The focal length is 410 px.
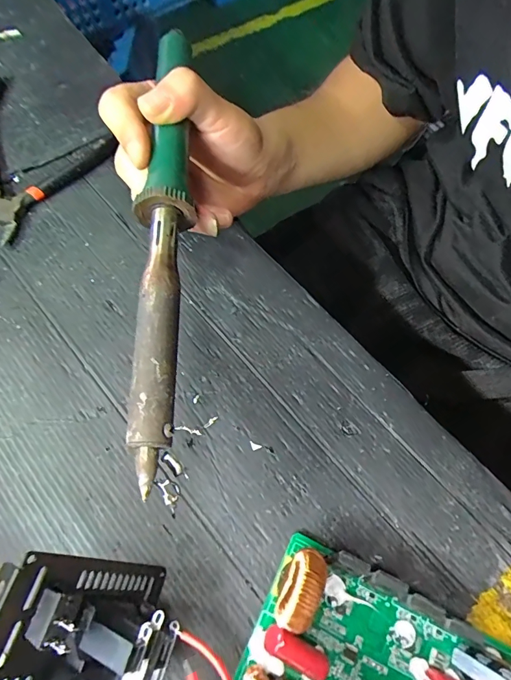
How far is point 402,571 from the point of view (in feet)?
0.741

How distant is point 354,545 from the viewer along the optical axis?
230mm

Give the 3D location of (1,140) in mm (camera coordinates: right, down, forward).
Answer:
(-205, -161, 330)

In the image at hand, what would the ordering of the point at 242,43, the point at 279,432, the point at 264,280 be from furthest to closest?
the point at 242,43 > the point at 264,280 > the point at 279,432

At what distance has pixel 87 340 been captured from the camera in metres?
0.270

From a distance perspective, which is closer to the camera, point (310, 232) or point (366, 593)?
point (366, 593)

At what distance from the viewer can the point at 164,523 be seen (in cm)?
23.0

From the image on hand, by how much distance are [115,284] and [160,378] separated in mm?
131

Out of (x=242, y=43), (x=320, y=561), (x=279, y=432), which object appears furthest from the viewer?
(x=242, y=43)

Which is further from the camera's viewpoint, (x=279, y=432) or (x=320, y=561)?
(x=279, y=432)

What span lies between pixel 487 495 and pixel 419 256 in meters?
0.214

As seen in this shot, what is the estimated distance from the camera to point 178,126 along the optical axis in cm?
22.7

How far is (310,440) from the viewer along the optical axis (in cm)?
25.0

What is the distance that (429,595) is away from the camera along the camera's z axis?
22.2 centimetres

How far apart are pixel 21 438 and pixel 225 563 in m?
0.140

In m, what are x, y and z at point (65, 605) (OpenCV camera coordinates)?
(-0.073, 0.103, 0.158)

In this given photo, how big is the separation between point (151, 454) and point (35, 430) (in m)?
0.110

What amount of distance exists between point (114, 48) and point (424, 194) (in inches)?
18.23

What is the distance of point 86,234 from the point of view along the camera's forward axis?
30.1cm

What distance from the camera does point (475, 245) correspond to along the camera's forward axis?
0.336 meters

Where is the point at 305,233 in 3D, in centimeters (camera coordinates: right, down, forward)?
(5.3, -11.4, 43.7)

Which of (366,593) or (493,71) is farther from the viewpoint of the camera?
(493,71)

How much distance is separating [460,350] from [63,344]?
1.009ft
